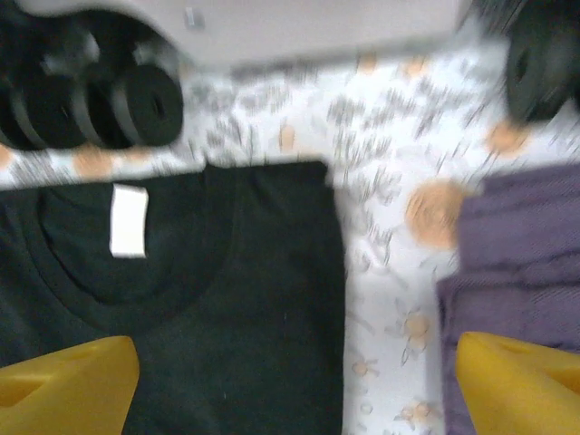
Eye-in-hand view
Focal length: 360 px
Depth estimate for the spot at pixel (540, 165), please. I need it in cm.
Answer:
18.9 centimeters
Find which of the spot at pixel (274, 267) and the spot at pixel (224, 76) lies farther from the camera.
Answer:
the spot at pixel (224, 76)
Camera-to-spot at pixel (256, 166) range in cm?
Answer:
21.8 centimeters
I need the actual distance from the spot at pixel (540, 165) to the spot at pixel (261, 353), not the on-screen one. I need it in cm.
Answer:
19.0 centimeters
Would you say the spot at pixel (261, 353) or the spot at pixel (547, 33) is farther from the camera?
Answer:
the spot at pixel (261, 353)
